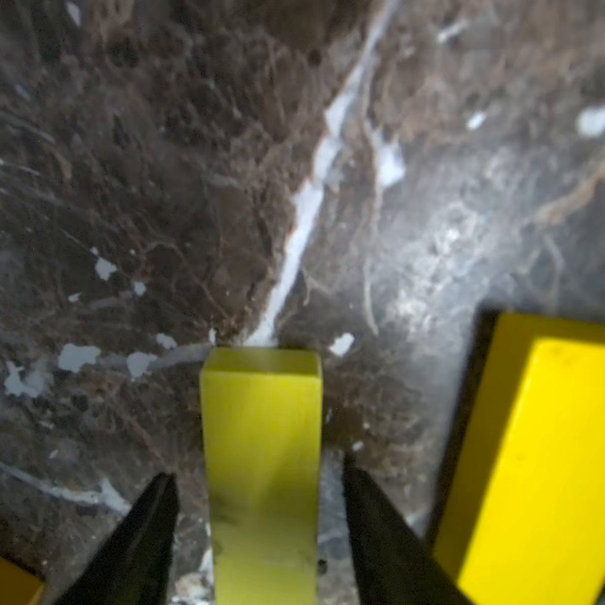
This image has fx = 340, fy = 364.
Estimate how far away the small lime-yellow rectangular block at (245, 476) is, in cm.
8.4
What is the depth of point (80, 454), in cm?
11.0
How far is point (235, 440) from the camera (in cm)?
8.1
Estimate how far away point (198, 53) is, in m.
0.08
